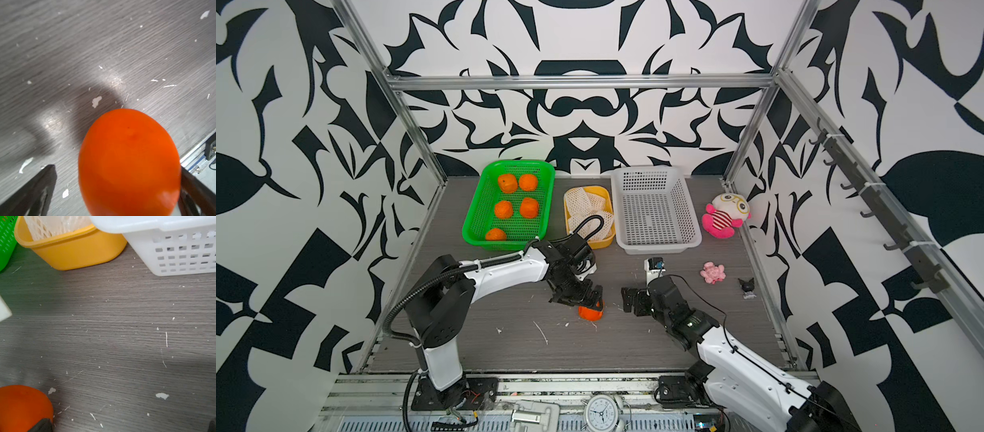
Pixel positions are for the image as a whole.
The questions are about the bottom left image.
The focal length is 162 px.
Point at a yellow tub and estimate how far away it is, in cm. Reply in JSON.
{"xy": [72, 249], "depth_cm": 21.4}
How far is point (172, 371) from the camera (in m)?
0.169
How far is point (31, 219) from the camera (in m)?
0.217
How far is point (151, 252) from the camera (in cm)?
15.2
